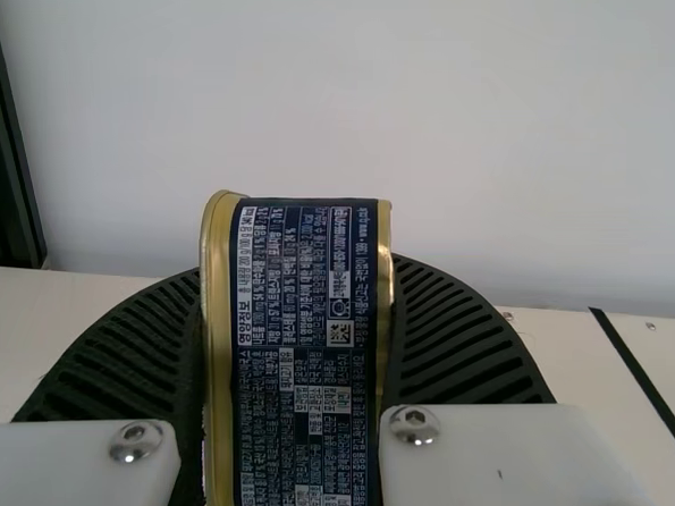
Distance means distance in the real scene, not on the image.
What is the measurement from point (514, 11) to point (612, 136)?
20.1 cm

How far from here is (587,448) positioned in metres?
0.06

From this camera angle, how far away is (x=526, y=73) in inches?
16.56

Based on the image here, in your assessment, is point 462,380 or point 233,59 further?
point 233,59

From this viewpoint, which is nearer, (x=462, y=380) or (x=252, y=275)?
(x=462, y=380)

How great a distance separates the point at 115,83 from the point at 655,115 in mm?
543

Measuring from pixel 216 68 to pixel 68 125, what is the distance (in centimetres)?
14.7

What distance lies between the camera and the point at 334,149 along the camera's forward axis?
0.45 meters

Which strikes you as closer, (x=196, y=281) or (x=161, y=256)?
(x=196, y=281)

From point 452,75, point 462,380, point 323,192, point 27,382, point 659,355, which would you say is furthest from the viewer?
point 659,355

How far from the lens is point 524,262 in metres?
0.62

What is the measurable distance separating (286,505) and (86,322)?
37.9 centimetres

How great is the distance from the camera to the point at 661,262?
661mm

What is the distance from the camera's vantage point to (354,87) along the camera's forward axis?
40.8cm

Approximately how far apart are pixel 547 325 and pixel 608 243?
15.2cm

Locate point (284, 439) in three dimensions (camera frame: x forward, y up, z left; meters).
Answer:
(0.106, -0.045, 0.013)

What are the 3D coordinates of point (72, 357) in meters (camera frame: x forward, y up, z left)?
(0.087, -0.021, 0.052)

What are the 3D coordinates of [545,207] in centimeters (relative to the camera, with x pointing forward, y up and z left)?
(54.9, 5.7, -25.9)

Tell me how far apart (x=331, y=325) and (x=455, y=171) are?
1.393 ft

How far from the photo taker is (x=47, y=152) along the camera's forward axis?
414mm

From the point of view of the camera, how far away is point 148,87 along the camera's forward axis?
1.256 ft

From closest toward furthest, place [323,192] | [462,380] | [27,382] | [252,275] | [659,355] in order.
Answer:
[462,380] → [252,275] → [27,382] → [323,192] → [659,355]

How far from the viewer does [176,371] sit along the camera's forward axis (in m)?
0.09
